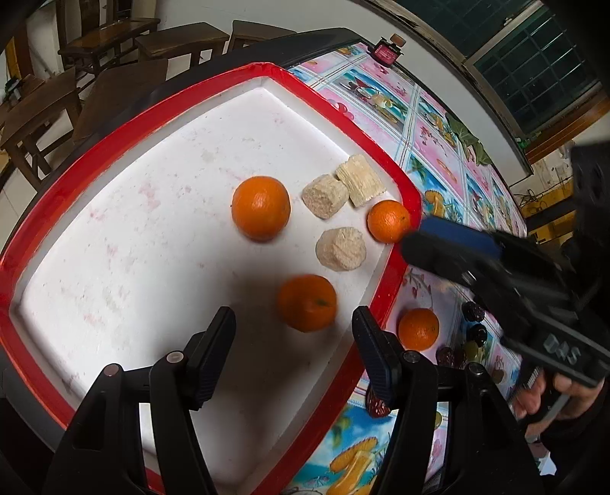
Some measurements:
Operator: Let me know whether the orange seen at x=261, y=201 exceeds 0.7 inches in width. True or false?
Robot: true
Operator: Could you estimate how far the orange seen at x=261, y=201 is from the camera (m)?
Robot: roughly 0.119 metres
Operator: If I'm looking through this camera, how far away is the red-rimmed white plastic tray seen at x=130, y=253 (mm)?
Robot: roughly 113 millimetres
